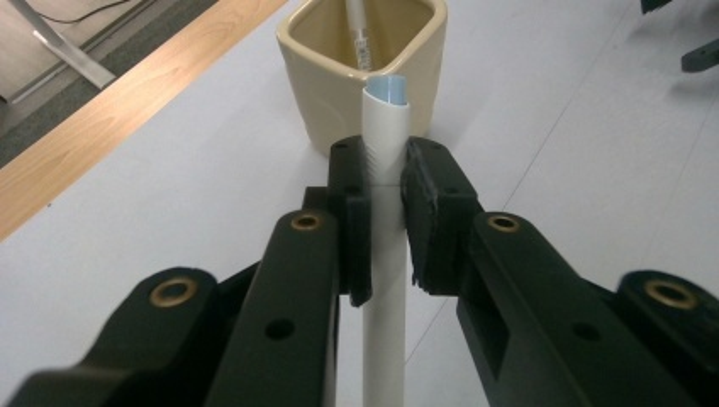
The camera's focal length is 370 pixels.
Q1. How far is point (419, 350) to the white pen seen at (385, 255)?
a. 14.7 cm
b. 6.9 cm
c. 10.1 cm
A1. a

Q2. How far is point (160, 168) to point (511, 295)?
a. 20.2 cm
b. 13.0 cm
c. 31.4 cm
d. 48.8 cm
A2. c

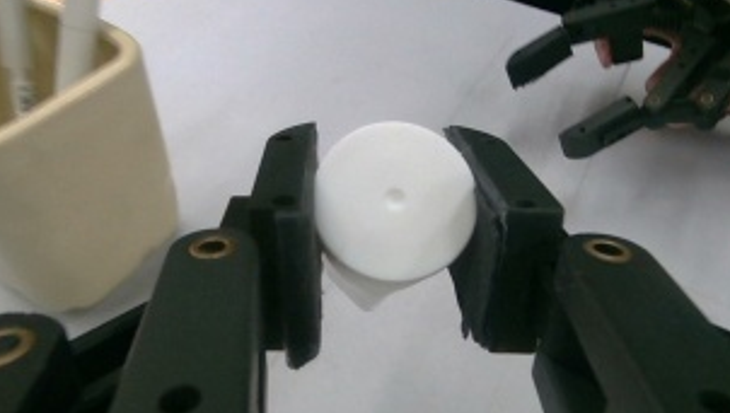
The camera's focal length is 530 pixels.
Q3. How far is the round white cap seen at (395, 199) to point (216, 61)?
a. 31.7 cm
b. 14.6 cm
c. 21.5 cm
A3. a

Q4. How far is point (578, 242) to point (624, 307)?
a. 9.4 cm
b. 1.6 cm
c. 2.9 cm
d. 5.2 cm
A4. b

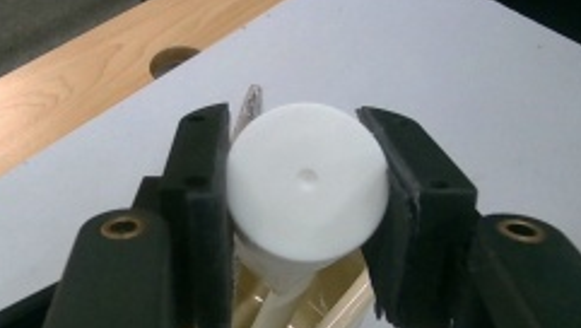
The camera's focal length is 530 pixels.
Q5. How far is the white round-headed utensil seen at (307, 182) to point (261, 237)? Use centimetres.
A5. 1.4 cm

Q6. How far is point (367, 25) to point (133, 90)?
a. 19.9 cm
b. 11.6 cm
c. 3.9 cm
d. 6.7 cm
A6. a

